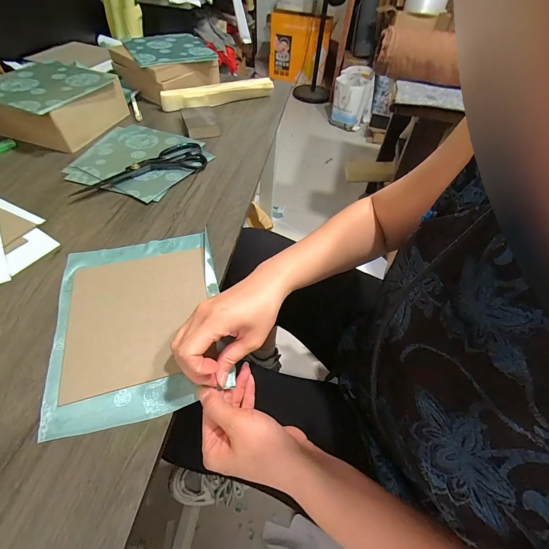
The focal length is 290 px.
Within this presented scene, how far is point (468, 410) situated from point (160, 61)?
85.5 centimetres

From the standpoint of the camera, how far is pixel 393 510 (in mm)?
254

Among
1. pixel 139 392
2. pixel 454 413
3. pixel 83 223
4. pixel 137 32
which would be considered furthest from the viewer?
pixel 137 32

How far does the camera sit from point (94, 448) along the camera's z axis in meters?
0.274

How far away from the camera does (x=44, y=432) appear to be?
277 millimetres

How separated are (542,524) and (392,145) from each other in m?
1.641

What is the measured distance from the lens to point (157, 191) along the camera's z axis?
0.504 metres

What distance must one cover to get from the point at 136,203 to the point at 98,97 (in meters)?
0.304

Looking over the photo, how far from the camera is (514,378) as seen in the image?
0.600 ft

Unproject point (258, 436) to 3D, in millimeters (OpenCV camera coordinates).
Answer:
(-13, 140, 250)

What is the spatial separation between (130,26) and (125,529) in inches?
56.34

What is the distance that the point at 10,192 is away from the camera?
0.488 meters

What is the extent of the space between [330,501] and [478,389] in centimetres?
14.9

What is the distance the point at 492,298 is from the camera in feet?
0.613

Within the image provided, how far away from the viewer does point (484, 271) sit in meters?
0.195

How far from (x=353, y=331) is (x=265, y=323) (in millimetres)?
212

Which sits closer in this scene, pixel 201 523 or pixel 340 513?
pixel 340 513

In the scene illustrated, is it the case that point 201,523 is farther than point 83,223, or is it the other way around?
point 201,523

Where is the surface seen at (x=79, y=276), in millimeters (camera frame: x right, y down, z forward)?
(-262, 3, 388)

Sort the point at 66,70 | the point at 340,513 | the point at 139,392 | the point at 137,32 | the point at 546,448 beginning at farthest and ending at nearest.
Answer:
the point at 137,32
the point at 66,70
the point at 139,392
the point at 340,513
the point at 546,448

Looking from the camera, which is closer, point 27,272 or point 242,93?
point 27,272

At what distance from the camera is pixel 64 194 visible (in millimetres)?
496

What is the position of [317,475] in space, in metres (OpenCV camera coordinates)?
(0.037, 0.171, 0.246)
